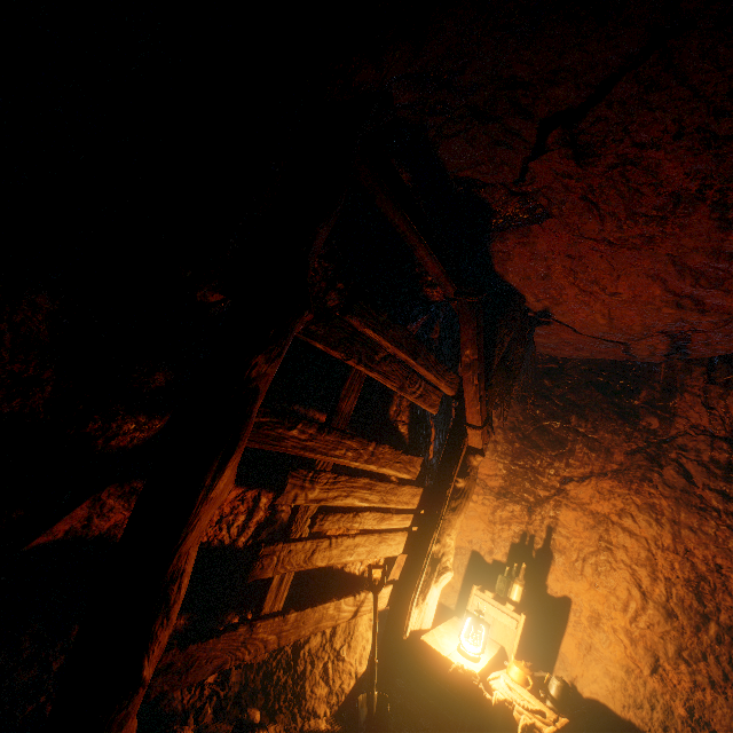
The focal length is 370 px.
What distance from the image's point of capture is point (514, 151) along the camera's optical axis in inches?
99.7

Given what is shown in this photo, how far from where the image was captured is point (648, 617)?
4129 millimetres

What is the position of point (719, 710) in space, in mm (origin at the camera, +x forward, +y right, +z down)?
(3709, 3576, 3483)

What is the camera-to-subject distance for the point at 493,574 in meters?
5.41

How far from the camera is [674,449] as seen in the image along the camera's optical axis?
4.55 meters

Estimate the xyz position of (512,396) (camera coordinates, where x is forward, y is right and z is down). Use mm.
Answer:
(4746, 1891, 393)

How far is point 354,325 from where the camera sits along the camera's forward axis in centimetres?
263

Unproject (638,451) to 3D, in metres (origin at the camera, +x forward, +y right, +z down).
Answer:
(4.79, 3.56, 1.12)

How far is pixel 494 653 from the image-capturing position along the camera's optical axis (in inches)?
158

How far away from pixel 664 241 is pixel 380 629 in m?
5.42

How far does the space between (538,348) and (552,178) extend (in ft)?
12.0

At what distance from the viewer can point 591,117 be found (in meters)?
2.07

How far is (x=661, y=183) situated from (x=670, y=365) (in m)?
3.37

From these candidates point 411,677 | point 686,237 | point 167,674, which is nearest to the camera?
point 167,674

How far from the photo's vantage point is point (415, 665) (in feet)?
12.3

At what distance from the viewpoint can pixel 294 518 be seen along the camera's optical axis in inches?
101

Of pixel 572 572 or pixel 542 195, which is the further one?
pixel 572 572

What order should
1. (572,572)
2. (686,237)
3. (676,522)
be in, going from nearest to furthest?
(686,237) < (676,522) < (572,572)

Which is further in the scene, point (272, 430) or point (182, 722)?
point (182, 722)

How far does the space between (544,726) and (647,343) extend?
13.3 feet

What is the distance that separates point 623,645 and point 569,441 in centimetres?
241

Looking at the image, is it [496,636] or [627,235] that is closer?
[627,235]

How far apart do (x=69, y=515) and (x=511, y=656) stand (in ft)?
15.4
